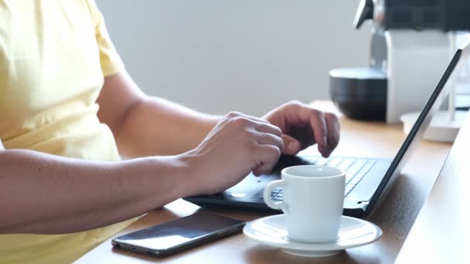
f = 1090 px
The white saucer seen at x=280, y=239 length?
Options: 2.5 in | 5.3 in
5.3 in
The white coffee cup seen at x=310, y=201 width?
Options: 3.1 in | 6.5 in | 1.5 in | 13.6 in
3.1 in
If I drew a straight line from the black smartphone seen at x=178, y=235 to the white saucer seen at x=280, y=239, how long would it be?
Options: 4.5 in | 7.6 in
4.5 in
